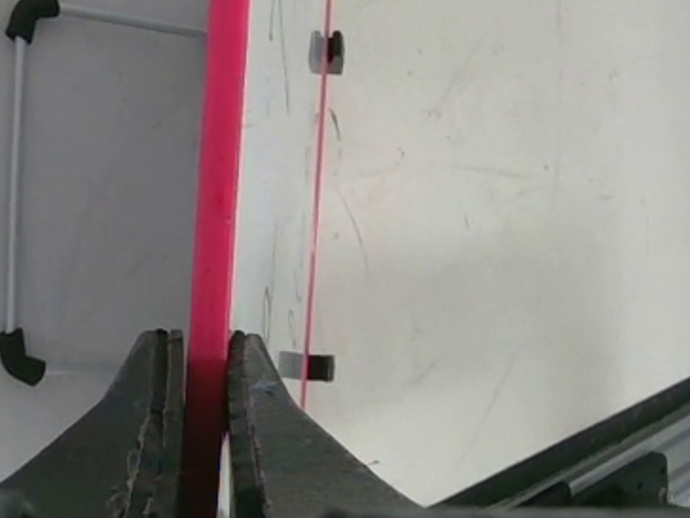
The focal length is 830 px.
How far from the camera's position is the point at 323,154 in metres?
0.428

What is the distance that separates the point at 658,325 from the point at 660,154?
13.3 cm

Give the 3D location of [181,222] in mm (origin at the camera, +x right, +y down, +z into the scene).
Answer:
(-75, -16, 368)

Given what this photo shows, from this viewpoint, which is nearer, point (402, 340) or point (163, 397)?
point (163, 397)

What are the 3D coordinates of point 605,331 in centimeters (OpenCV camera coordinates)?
(18.4, 5.2, 62.8)

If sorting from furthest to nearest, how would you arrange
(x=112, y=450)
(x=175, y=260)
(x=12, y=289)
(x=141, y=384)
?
1. (x=175, y=260)
2. (x=12, y=289)
3. (x=141, y=384)
4. (x=112, y=450)

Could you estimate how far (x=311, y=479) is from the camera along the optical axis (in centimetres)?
8.2

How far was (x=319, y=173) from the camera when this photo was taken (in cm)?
42.4

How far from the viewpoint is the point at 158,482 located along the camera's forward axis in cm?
8.2

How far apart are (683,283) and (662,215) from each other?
6.5 cm

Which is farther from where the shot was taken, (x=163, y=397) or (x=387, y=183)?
(x=387, y=183)

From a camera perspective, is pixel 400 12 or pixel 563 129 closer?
pixel 400 12

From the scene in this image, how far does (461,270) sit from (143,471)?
437 millimetres

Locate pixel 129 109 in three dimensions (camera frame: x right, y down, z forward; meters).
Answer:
(-0.094, -0.065, 0.347)

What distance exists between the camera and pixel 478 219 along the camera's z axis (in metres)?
0.522

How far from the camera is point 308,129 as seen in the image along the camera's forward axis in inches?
16.50

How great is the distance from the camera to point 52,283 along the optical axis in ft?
1.062

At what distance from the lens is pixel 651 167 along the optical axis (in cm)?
67.0

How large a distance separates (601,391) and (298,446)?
57.2cm

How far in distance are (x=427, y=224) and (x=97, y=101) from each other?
0.715 feet

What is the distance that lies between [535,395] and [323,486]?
50.7 centimetres

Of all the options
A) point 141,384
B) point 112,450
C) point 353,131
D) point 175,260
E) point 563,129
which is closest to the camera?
point 112,450

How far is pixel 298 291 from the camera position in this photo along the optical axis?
1.354 ft
